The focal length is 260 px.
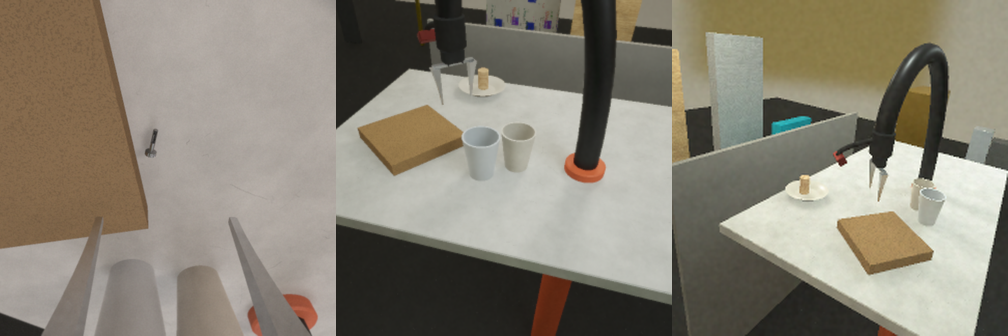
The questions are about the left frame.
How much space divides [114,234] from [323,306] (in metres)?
0.33

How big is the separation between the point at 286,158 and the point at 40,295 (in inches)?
13.18

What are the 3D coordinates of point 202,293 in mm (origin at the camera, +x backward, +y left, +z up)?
(-288, -37, -134)

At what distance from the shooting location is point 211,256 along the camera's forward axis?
313 millimetres

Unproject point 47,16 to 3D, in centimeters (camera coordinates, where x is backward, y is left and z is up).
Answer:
(-13.6, 6.4, 8.1)

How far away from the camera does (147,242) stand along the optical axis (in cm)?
29.1

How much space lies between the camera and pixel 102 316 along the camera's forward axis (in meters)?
0.26

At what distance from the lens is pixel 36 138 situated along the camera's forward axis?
17.5 centimetres

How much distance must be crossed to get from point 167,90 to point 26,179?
0.13 m

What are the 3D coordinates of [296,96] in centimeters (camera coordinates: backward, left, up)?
(-20.9, -9.7, 5.4)

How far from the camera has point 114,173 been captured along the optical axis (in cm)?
19.7

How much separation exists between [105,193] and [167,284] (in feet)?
0.62

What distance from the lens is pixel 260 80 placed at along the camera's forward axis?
0.20m

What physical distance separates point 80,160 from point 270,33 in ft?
0.51

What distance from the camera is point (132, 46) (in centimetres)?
17.7

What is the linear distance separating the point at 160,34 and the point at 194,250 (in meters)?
0.23

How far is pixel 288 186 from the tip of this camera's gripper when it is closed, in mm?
158

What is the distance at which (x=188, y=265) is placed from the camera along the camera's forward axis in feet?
1.05

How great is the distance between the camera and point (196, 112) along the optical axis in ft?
0.68
